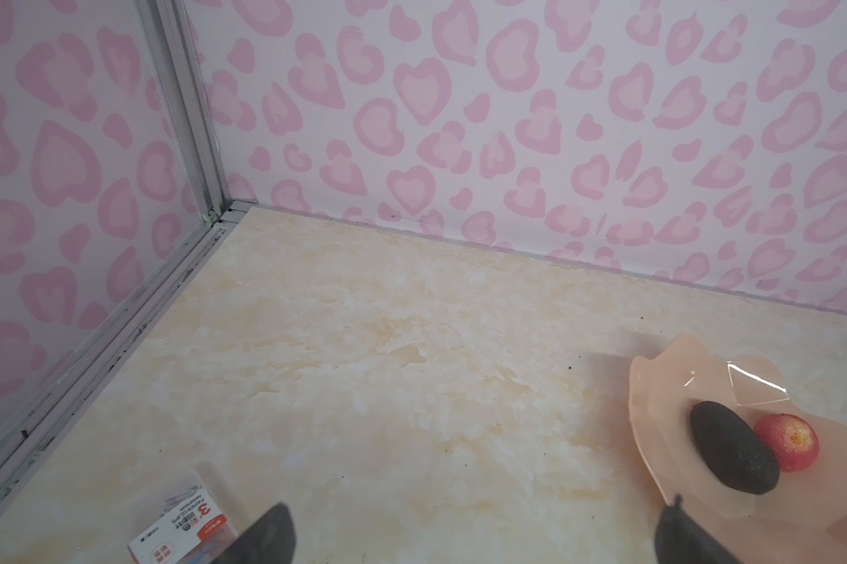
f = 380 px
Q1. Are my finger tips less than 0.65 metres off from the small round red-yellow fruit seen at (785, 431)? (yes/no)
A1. yes

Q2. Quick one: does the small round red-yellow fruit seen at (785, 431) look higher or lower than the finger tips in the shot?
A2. higher

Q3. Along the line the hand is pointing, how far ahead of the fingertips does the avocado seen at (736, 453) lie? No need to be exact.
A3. 0.21 metres

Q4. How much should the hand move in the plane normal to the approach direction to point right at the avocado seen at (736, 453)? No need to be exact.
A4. right by 0.26 metres; down by 0.20 metres

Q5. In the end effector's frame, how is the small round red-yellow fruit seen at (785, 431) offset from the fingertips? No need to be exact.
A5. right by 0.31 metres; down by 0.18 metres; forward by 0.22 metres

